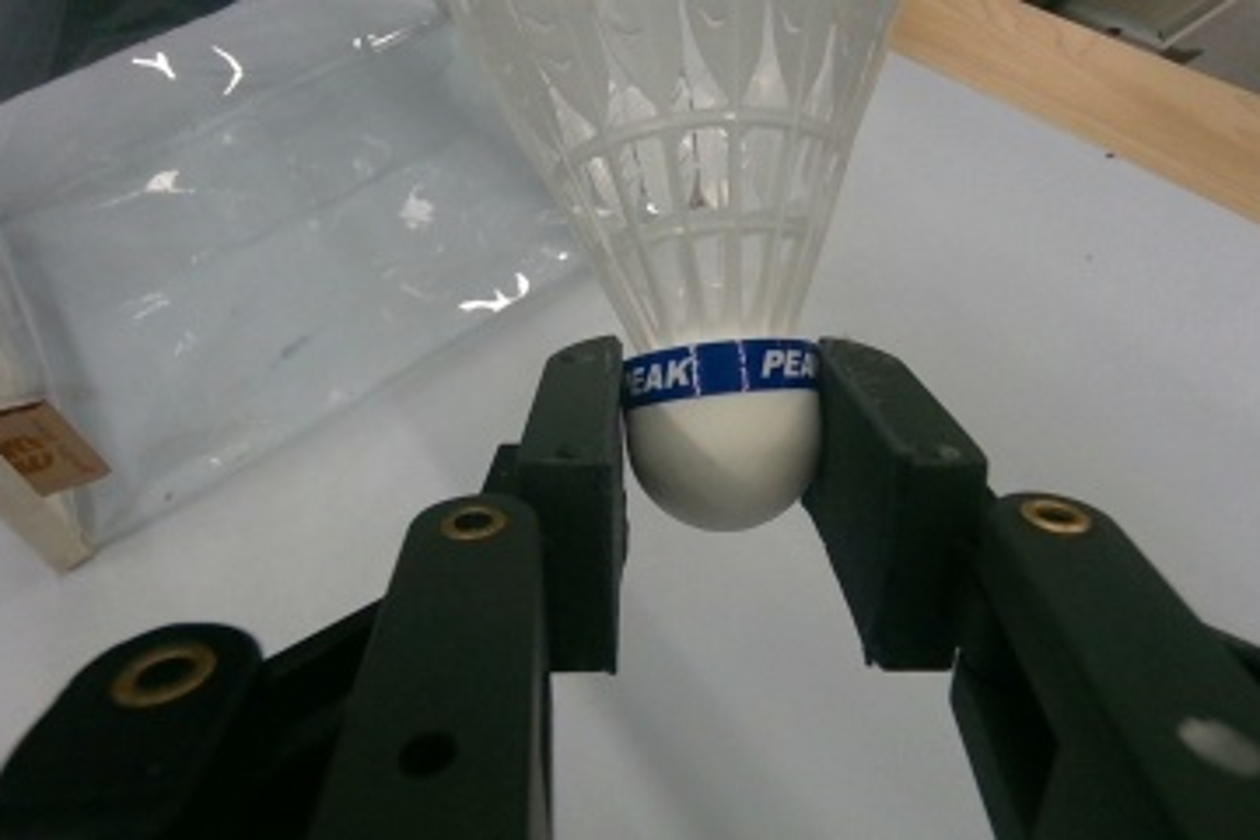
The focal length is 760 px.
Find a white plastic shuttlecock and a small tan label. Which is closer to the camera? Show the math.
White plastic shuttlecock: at (684, 99), depth ≈ 9.4 cm
Small tan label: at (29, 432), depth ≈ 20.0 cm
Compare the depths: 9.4 < 20.0
Closer: white plastic shuttlecock
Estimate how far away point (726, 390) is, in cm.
9.7
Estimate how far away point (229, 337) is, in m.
0.277
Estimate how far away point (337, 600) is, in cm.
21.7
